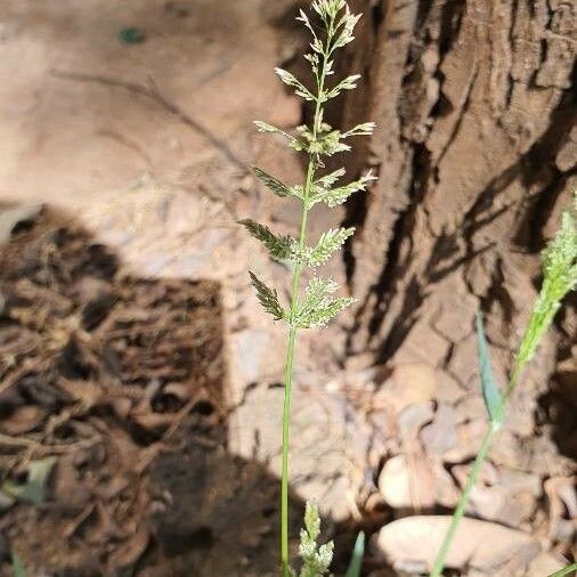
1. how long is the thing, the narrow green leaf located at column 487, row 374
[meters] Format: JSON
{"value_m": 0.030}
